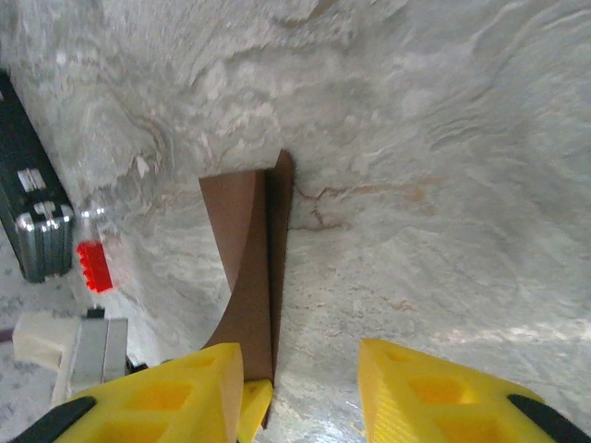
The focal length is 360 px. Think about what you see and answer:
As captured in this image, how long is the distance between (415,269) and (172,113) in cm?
18.6

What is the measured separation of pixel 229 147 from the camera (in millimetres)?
205

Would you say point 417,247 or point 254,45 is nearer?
point 417,247

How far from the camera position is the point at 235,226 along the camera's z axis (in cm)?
21.3

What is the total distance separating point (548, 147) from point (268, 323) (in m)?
0.169

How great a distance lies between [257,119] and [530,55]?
12.0 cm

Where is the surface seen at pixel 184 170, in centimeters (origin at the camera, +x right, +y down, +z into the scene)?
(-7.8, -3.6, 24.9)

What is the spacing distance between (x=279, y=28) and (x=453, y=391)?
0.493 ft

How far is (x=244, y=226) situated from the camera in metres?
0.206

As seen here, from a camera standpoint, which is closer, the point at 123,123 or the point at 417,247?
the point at 417,247

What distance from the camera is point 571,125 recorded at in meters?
0.095

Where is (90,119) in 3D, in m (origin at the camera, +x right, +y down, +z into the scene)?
(-0.205, -0.102, 0.355)

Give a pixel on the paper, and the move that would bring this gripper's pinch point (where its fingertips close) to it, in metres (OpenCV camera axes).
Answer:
(249, 268), offset (-0.028, -0.009, 0.114)

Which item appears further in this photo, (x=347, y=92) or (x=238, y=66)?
(x=238, y=66)

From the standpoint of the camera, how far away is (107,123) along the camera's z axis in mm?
325

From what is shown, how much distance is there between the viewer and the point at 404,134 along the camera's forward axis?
0.424ft

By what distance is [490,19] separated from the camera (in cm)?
10.1

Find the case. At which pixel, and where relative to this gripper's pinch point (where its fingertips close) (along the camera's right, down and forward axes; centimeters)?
[32,217], offset (-34.6, -4.1, 37.3)

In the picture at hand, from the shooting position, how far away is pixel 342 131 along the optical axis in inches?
5.82
